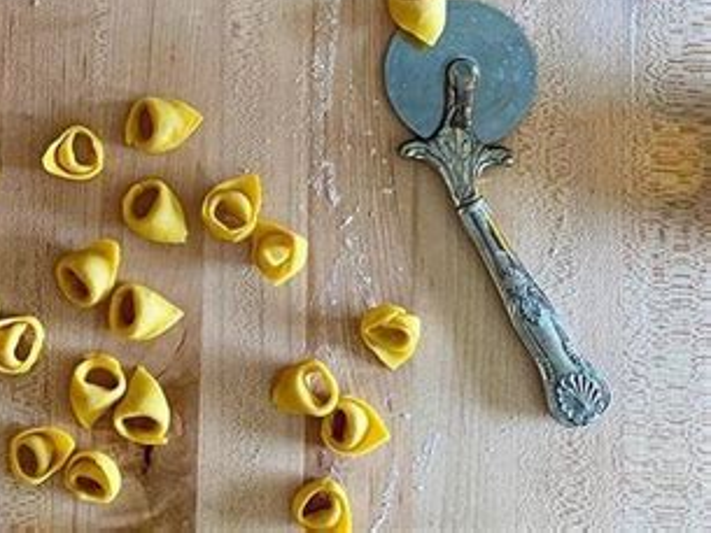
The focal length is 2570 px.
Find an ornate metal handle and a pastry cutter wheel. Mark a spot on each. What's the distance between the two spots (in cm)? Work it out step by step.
Ornate metal handle: pixel (537, 324), depth ≈ 110.0 cm
Pastry cutter wheel: pixel (465, 145), depth ≈ 110.9 cm
Offset in the image plane ≈ 8.2 cm
Depth offset = 110.9 − 110.0 = 0.9 cm
Straight-line distance = √(offset in the image plane² + depth offset²) = √(8.2² + 0.9²) = 8.2 cm
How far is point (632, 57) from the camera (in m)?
1.121
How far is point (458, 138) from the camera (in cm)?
110.9
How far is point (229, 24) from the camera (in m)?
1.125
